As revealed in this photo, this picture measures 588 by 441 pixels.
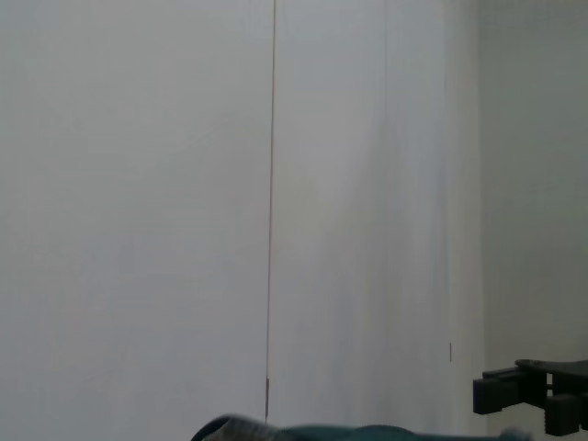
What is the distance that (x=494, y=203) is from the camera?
1.603m

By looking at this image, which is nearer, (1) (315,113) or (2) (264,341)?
(2) (264,341)

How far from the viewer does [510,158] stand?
159.7 centimetres

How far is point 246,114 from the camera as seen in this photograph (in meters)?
0.634

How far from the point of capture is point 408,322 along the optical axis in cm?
103.6

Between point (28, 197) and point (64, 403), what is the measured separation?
15.4cm

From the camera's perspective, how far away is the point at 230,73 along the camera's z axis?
2.012ft

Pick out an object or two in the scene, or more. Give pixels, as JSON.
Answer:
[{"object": "bag", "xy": [367, 432]}]

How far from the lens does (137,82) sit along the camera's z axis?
1.628 feet

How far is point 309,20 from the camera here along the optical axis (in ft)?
2.541

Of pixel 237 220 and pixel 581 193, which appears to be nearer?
pixel 237 220

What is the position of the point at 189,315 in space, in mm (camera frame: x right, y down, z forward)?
(-94, 89, 537)

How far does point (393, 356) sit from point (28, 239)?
708 millimetres

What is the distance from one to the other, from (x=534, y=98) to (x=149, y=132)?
4.531 feet

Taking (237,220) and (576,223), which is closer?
(237,220)

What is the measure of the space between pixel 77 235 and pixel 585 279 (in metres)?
1.376

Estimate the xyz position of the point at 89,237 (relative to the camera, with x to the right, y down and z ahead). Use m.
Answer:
(-0.156, 0.011, 0.444)

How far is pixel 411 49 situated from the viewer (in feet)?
3.737
